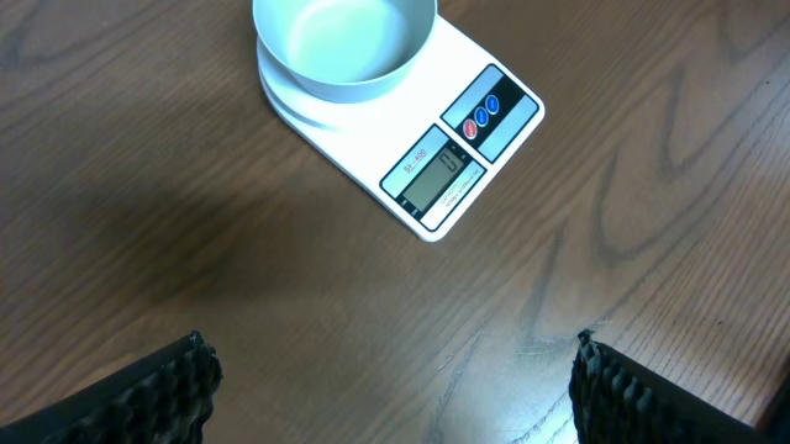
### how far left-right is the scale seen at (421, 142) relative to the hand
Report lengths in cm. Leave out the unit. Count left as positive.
-1.8

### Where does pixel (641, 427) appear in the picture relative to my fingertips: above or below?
below

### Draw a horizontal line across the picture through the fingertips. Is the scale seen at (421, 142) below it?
no

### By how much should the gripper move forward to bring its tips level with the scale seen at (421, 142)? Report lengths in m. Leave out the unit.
0.233

